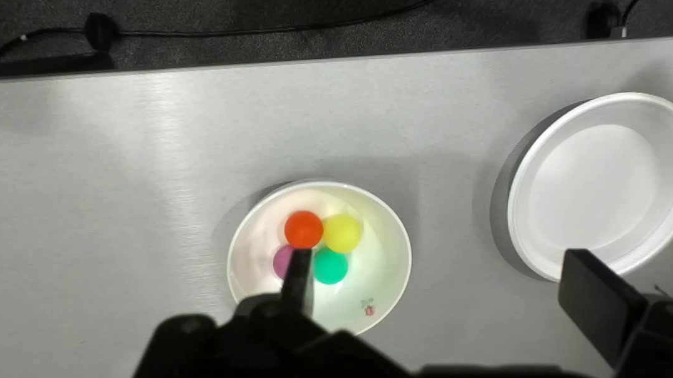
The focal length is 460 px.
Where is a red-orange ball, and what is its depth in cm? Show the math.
Pixel: (303, 224)
Edge pixels: (284, 229), (323, 229)
Size in pixels = 323 - 284 = 39 px
Real size ~ 3.8 cm
Depth = focal length * real size / size in pixels = 460 * 3.8 / 39 = 44.8 cm
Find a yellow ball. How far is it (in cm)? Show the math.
Pixel: (342, 226)
Edge pixels: (342, 214), (342, 253)
Size in pixels = 253 - 214 = 39 px
Real size ~ 4.0 cm
Depth = focal length * real size / size in pixels = 460 * 4.0 / 39 = 47.2 cm
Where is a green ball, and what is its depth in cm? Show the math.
Pixel: (328, 259)
Edge pixels: (330, 250), (330, 284)
Size in pixels = 284 - 250 = 34 px
Real size ~ 3.7 cm
Depth = focal length * real size / size in pixels = 460 * 3.7 / 34 = 50.1 cm
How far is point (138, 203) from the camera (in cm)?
46.8
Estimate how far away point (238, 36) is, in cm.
106.2
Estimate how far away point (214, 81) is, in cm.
43.4
